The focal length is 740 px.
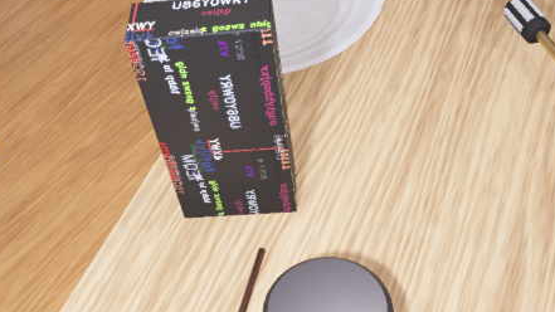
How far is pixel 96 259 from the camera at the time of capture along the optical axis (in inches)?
22.25

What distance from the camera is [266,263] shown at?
54.7 cm

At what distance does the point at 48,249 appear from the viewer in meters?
0.578

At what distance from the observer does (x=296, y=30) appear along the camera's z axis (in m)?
0.708

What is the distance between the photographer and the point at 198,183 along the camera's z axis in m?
0.547

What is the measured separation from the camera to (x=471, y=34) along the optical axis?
2.244 feet
